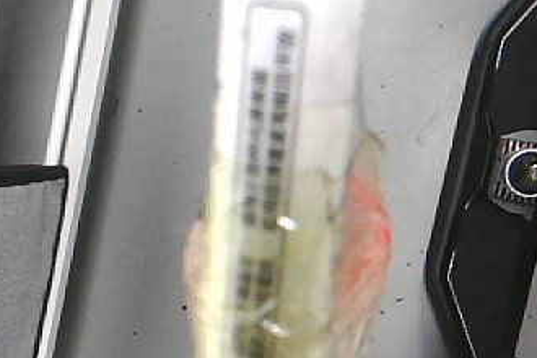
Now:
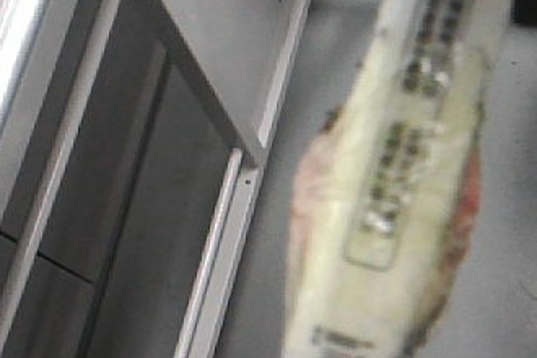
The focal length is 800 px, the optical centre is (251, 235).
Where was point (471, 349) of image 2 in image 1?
[400, 0]
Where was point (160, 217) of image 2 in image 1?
out of view
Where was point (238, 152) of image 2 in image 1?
out of view
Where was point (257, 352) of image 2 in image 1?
[177, 14]
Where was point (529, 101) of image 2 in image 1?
out of view
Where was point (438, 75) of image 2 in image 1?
moved
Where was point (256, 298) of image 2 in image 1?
out of view
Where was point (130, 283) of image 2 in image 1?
out of view
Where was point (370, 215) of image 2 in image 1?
moved
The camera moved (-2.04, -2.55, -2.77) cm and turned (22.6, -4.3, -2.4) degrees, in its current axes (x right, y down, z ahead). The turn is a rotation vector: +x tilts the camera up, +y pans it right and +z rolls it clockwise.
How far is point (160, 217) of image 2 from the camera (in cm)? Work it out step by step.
Match in image 1: out of view, so can't triangulate
Estimated depth ≈ 113.5 cm
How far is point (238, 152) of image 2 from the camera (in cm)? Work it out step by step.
Match in image 1: out of view, so can't triangulate
Estimated depth ≈ 66.4 cm
